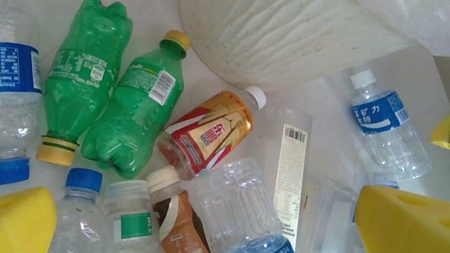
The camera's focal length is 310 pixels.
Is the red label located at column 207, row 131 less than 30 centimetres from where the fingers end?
yes
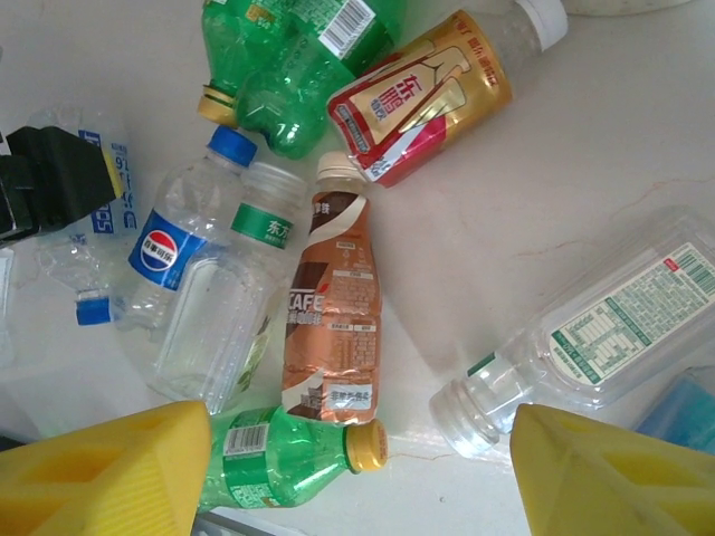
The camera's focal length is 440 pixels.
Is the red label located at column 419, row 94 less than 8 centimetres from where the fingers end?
no
